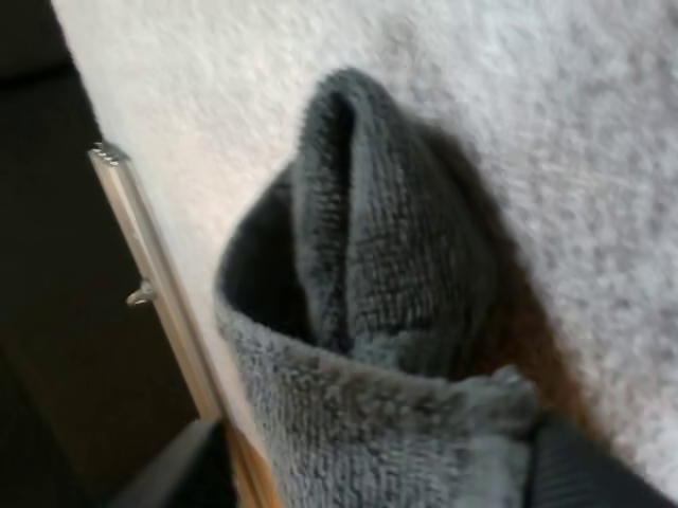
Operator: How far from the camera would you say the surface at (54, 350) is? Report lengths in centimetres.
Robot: 83.0 cm.
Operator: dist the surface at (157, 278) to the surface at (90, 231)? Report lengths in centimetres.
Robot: 32.5 cm.
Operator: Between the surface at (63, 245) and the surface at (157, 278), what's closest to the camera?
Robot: The surface at (157, 278).
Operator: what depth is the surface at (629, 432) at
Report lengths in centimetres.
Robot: 14.7 cm.
